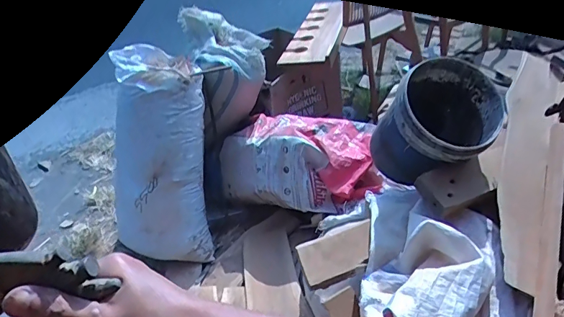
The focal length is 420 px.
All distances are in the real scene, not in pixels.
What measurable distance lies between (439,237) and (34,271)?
99.3cm

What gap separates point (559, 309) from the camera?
1074 mm

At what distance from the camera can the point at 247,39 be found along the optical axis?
6.195 ft

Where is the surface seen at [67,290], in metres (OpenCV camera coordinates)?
(-0.156, 0.096, 0.306)

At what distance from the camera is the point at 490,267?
1037 millimetres

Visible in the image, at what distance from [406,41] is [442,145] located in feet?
5.814

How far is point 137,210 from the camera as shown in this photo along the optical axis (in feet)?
5.187

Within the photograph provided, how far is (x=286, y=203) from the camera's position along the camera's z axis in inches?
66.68

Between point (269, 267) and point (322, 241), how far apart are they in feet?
1.756

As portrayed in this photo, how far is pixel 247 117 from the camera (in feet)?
6.208

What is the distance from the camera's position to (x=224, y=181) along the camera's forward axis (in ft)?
6.014

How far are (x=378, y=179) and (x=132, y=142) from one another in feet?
2.987

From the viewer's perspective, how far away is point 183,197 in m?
1.588

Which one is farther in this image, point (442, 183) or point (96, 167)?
point (96, 167)

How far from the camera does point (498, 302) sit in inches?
41.19

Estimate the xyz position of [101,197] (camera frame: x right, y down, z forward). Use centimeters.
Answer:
(-88.6, 18.8, 206.6)

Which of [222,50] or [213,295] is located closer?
[213,295]

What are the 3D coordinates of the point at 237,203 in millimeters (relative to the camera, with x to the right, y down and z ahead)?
(-195, 195, 1826)

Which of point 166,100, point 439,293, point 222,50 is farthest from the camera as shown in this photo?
point 222,50

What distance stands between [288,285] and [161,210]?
1.785 feet

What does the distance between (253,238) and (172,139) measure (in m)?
0.500

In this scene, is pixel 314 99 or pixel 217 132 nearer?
pixel 217 132

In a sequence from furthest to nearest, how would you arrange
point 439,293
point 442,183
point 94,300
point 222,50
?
1. point 222,50
2. point 442,183
3. point 439,293
4. point 94,300
